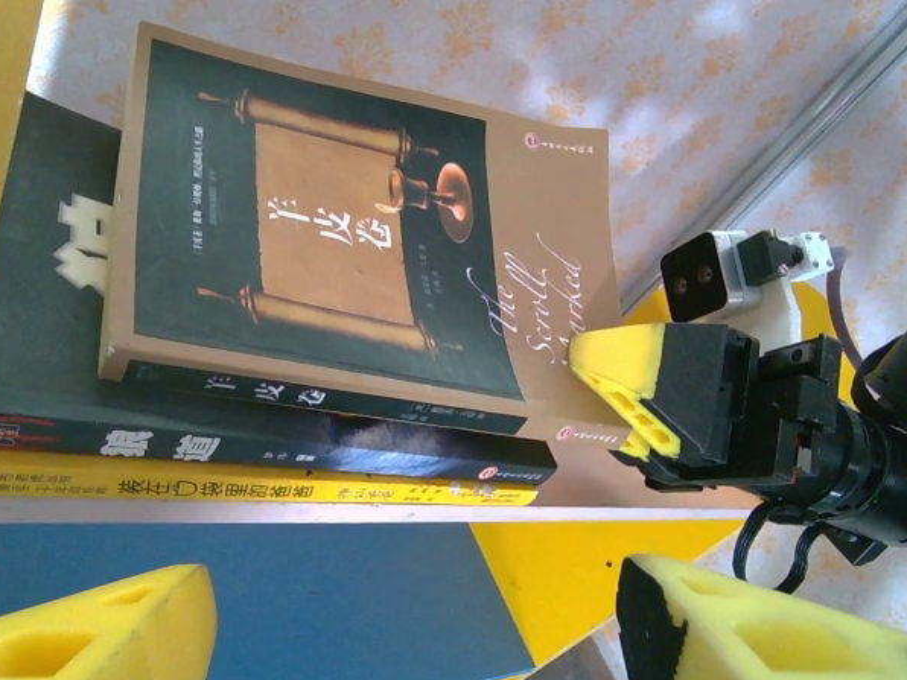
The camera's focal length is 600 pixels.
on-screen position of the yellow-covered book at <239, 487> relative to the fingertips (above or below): Above.
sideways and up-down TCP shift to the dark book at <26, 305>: 0.101 meters to the left, then 0.020 meters up.
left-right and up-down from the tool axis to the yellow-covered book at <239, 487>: 0.054 meters to the left, then 0.038 meters down.
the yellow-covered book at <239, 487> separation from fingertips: 0.099 meters.
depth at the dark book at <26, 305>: 0.151 meters.
